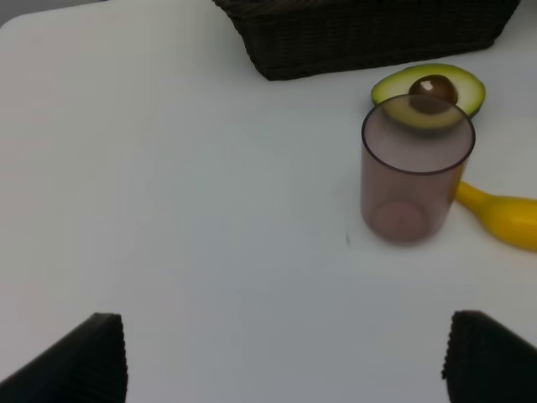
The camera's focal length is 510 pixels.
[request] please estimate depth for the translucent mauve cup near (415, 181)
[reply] 30.3 centimetres
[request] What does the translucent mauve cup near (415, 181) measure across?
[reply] 6.2 centimetres
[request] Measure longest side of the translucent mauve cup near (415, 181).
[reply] 10.4 centimetres
